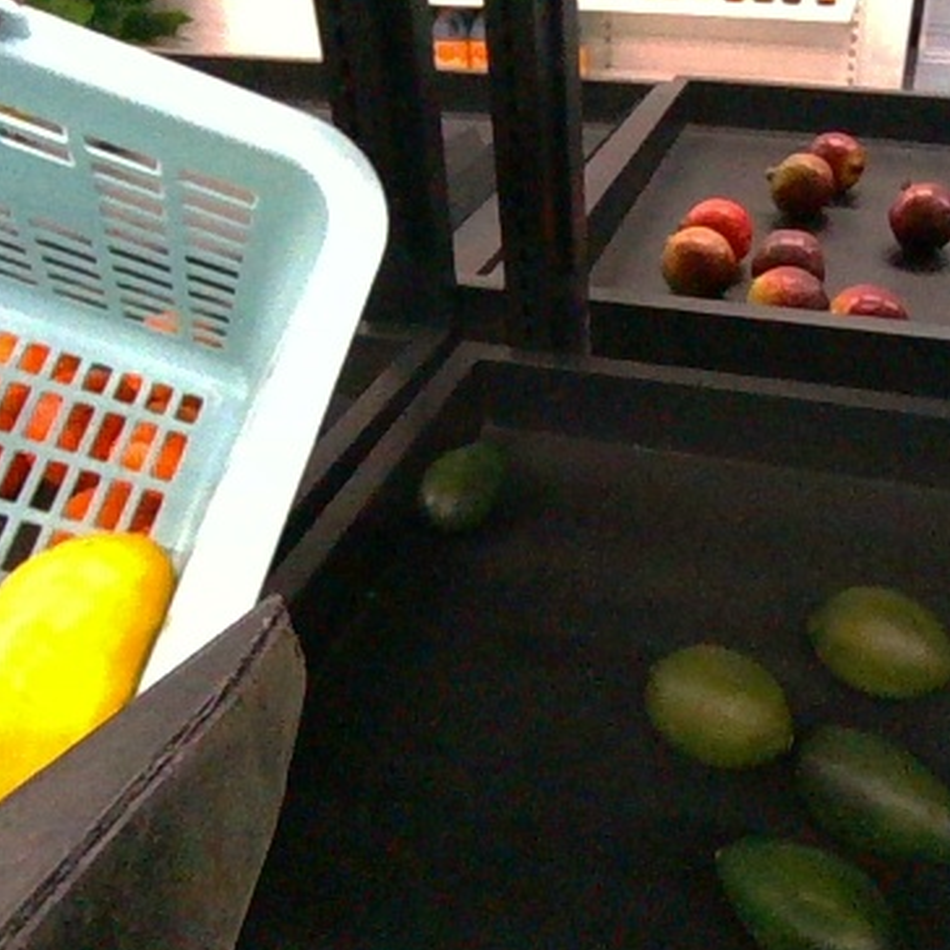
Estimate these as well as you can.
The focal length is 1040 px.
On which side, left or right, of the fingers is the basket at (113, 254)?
Left, judging by the image.
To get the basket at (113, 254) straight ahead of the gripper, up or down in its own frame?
The gripper should go down.
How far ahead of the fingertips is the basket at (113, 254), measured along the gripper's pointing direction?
Still 286mm.
